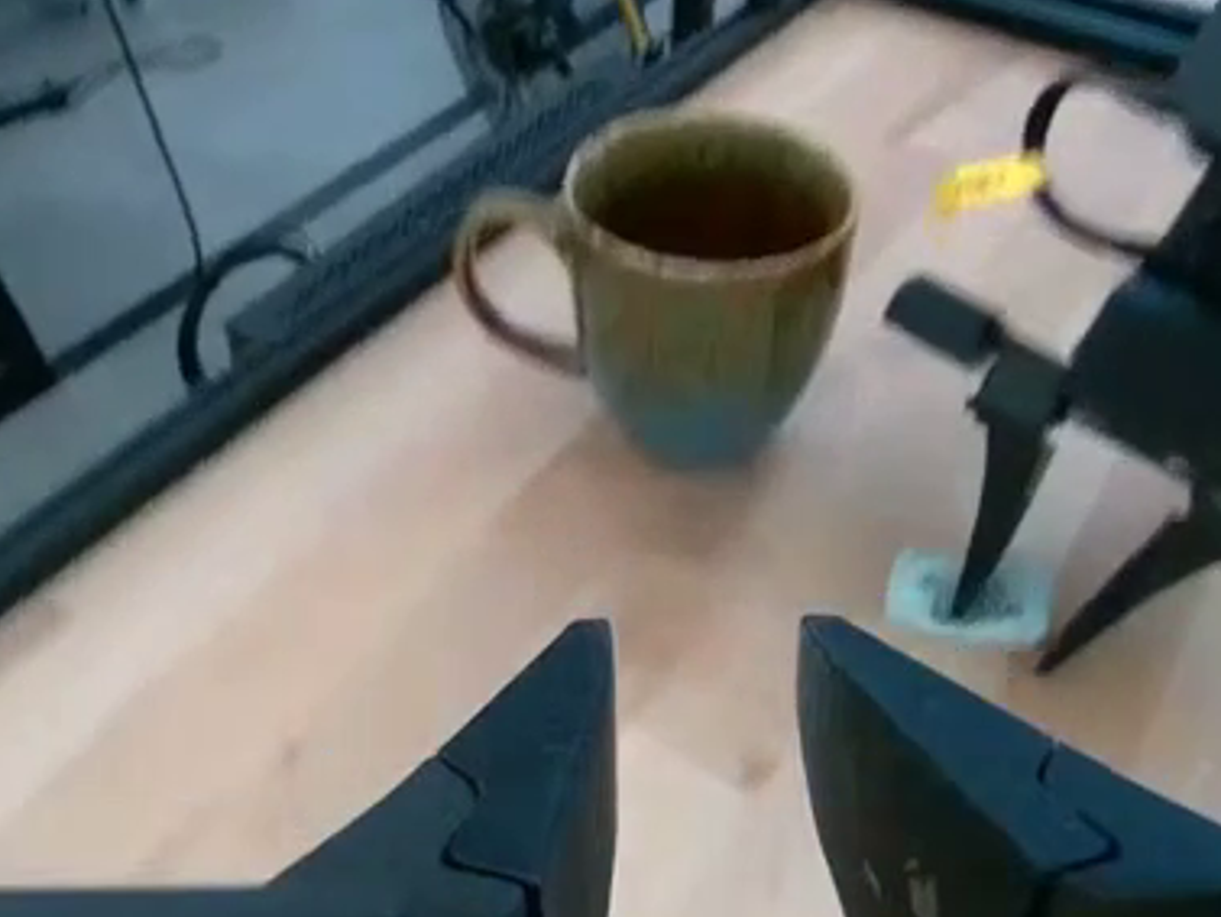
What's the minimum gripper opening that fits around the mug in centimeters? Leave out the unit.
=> 11.4
